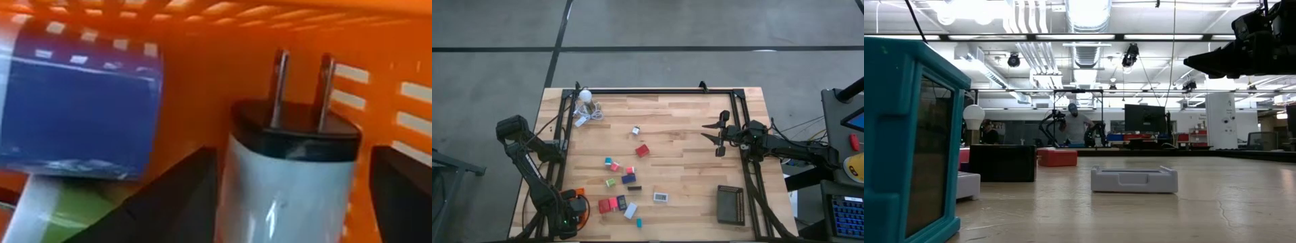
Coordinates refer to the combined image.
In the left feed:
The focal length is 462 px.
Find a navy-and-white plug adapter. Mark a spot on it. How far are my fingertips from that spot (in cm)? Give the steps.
Where the fingertips would meet: at (298, 163), depth: about 11.0 cm
Navy-and-white plug adapter: at (60, 100), depth: about 7.8 cm
Ahead = object depth - fingertip depth = 7.8 - 11.0 = -3.2 cm
Right of the fingertips: about -4.3 cm
Down from the fingertips: about -1.6 cm
Distance = sqrt(ahead^2 + right^2 + down^2) = sqrt((-3.2)^2 + (-4.3)^2 + (-1.6)^2) = 5.6 cm
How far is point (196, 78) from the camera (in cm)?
11.6
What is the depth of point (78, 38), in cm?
8.3
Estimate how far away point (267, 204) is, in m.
0.094
